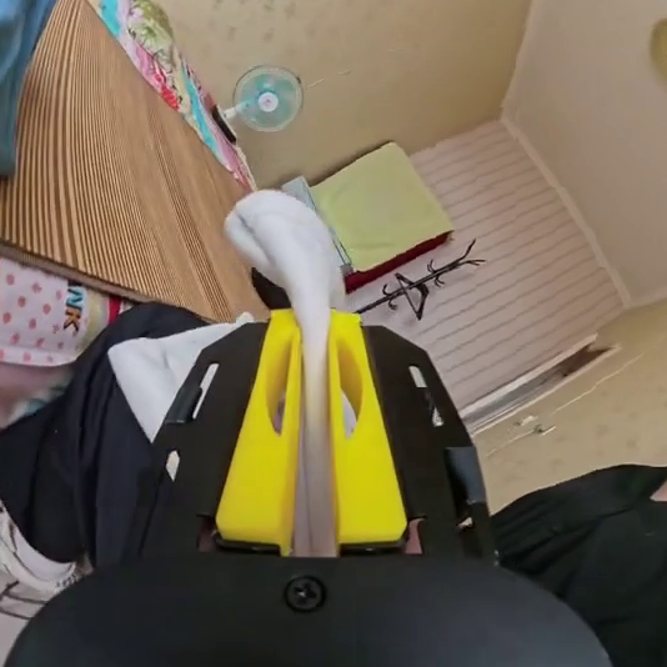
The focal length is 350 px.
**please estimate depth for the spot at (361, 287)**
384.8 cm.

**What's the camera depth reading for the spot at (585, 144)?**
272.6 cm.

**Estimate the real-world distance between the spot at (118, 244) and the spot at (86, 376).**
25.6 cm.

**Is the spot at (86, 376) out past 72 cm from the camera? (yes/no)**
No.

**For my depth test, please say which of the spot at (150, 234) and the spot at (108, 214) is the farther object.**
The spot at (150, 234).

